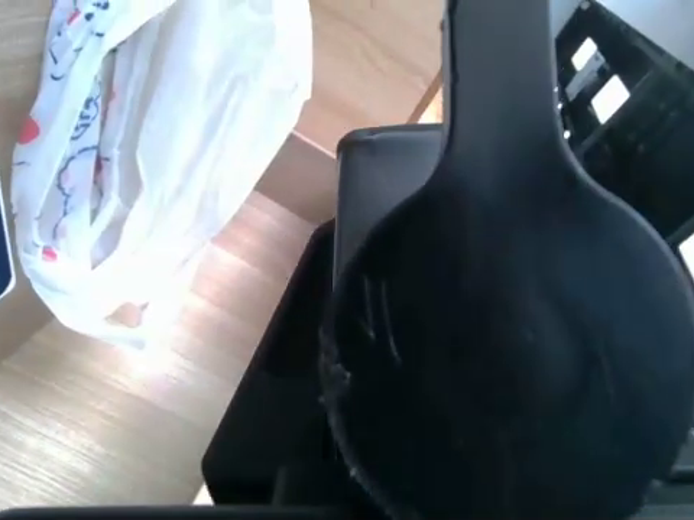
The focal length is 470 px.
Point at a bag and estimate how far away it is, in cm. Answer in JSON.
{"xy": [149, 145], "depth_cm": 46.7}
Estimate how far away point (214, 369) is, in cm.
60.6
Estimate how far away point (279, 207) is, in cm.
89.5
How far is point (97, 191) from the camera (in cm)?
47.3
